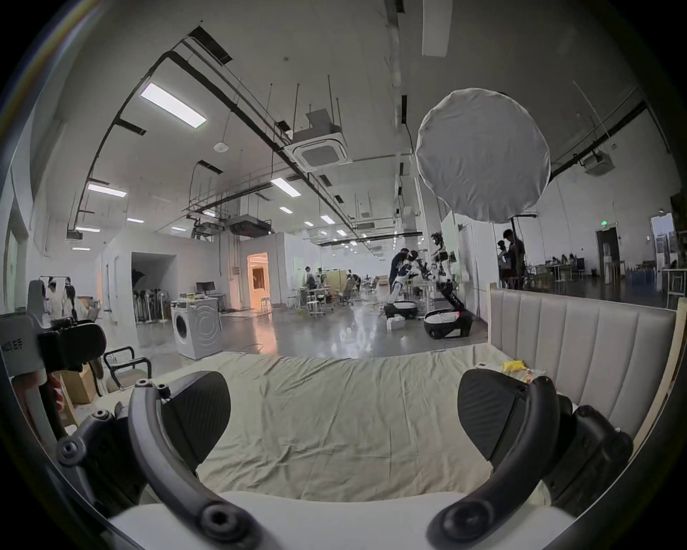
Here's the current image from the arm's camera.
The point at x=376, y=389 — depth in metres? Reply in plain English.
Close to 0.80 meters.
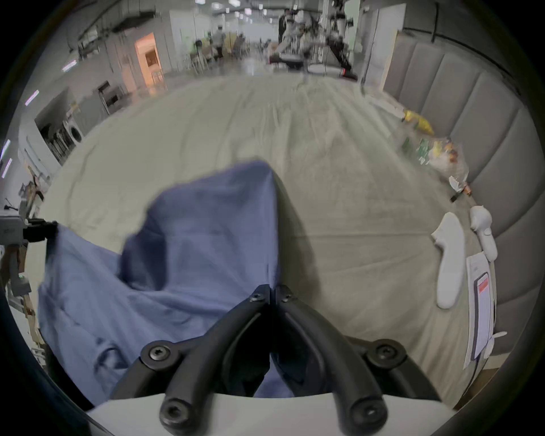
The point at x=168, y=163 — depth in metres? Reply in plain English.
Close to 0.22 meters.
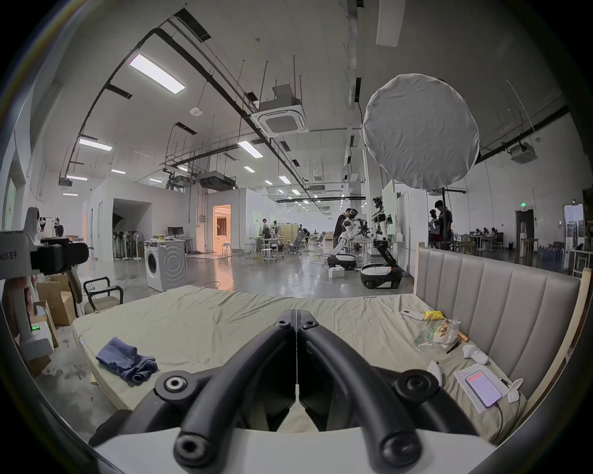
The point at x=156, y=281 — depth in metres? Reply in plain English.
Close to 2.23 meters.
